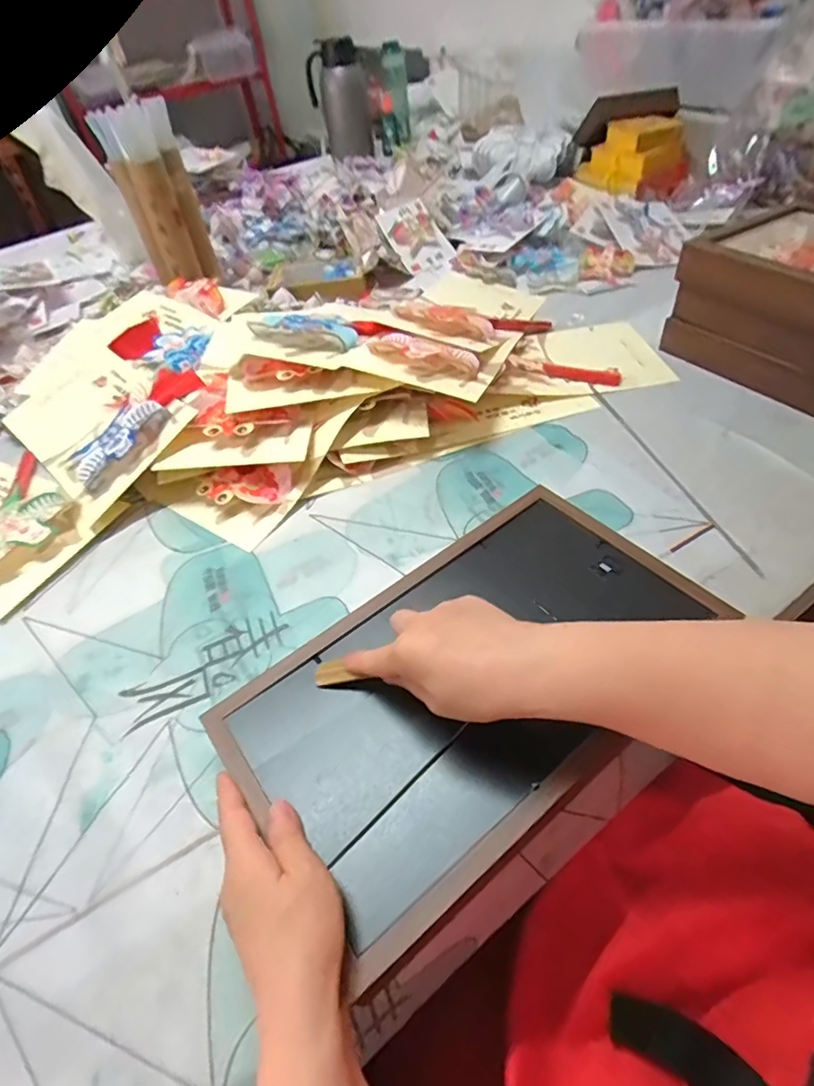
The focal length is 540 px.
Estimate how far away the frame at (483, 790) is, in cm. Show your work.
Edge pixels: (349, 981), (738, 611)
True size ≈ 39.4 cm
Size in the image = √((738 − 349)² + (981 − 611)²) = 537 px
Depth = focal length × true size / size in the image = 540 × 39.4 / 537 = 39.6 cm
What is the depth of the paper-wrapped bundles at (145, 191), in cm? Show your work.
Edge pixels: (128, 100), (189, 280)
True size ≈ 32.6 cm
Size in the image = √((189 − 128)² + (280 − 100)²) = 190 px
Depth = focal length × true size / size in the image = 540 × 32.6 / 190 = 92.7 cm
